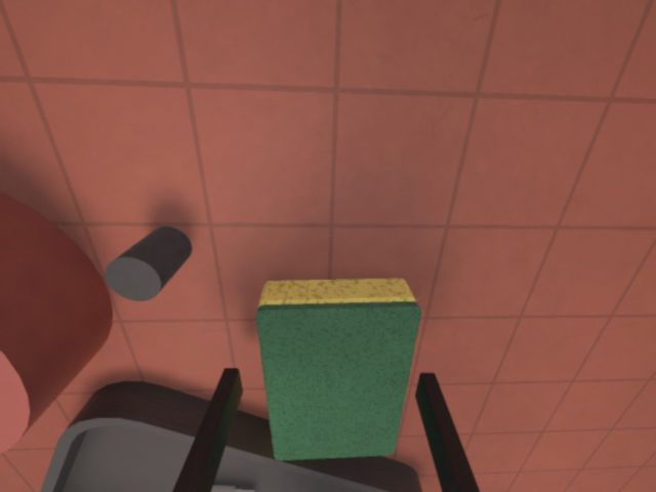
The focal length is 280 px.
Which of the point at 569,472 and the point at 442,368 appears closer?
the point at 442,368

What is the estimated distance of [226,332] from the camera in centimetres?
15.5

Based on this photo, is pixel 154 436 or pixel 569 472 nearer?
pixel 154 436

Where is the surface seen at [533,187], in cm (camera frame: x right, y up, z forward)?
(9.4, 2.7, 12.7)

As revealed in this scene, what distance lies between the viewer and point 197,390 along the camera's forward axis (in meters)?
0.174

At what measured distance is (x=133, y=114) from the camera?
10.6 centimetres

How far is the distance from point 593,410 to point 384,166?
9.59 inches

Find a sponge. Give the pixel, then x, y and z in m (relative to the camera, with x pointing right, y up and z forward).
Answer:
(336, 364), at (0.004, -0.057, 0.133)

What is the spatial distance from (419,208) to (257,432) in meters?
0.170

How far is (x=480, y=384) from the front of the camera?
18.4 centimetres

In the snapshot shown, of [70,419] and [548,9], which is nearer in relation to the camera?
[548,9]

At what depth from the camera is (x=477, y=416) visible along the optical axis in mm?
199

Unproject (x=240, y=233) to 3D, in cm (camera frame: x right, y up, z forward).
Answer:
(-4.1, 0.6, 12.9)

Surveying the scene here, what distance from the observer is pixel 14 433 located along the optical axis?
0.110 metres

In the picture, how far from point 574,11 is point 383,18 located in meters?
0.068

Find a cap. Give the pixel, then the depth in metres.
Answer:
[149, 263], 0.101 metres

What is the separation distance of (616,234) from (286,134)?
168 millimetres

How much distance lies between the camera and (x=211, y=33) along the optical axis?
97mm

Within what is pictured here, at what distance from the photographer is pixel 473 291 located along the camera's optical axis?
0.151 m
